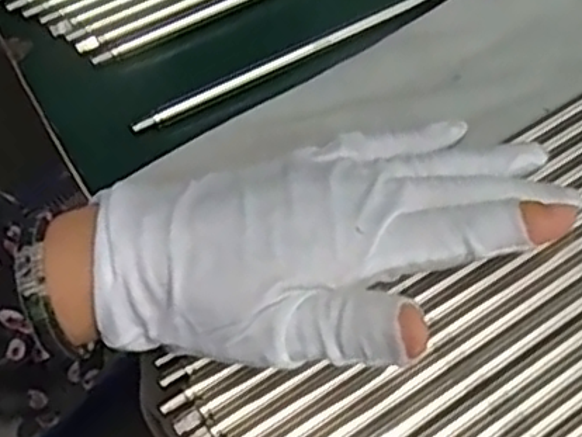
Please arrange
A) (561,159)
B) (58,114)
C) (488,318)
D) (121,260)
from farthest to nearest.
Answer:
(58,114)
(561,159)
(488,318)
(121,260)

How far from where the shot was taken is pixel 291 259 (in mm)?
252

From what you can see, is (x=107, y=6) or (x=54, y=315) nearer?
(x=54, y=315)

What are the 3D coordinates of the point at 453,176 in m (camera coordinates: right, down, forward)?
(0.058, -0.015, 0.292)

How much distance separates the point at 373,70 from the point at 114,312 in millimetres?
159

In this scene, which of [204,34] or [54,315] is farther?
[204,34]

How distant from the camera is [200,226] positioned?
26.5 centimetres

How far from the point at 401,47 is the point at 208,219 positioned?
5.55 inches

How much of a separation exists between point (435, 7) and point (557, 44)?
0.06m

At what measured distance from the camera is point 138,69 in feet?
1.20

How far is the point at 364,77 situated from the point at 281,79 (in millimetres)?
36

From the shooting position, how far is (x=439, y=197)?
27.8cm

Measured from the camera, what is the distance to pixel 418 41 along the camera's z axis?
35.9 cm

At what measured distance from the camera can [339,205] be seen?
26.8 centimetres

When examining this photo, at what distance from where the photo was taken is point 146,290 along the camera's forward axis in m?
0.26

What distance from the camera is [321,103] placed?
340 millimetres

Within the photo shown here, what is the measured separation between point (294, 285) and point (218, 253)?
0.03 metres

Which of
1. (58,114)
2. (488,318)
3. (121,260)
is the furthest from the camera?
(58,114)

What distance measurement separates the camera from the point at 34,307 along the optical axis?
0.26 m

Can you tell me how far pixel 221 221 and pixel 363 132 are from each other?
83 mm

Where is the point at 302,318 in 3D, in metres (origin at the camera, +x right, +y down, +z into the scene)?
(0.004, 0.030, 0.243)

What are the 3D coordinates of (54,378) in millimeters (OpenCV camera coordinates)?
(-78, 52, 272)
